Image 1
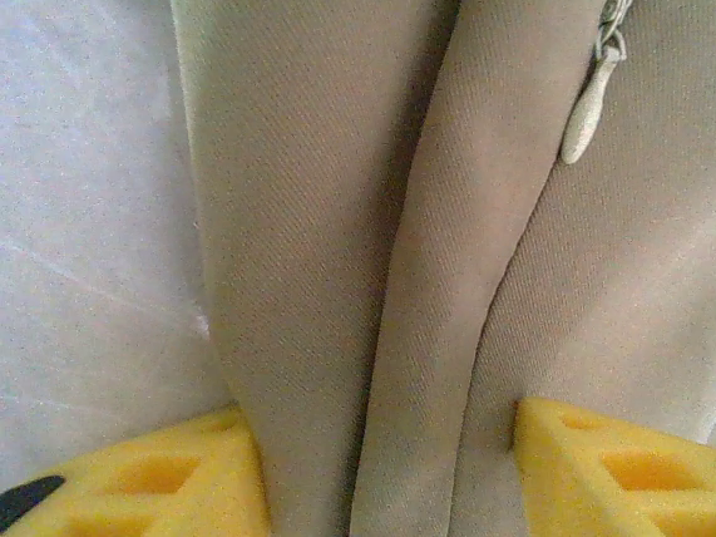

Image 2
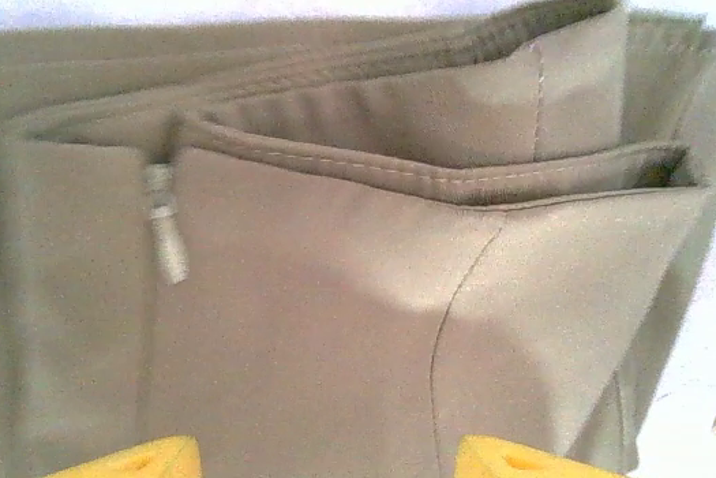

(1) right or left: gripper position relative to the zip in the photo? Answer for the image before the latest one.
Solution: left
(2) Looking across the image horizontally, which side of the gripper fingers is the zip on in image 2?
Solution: left
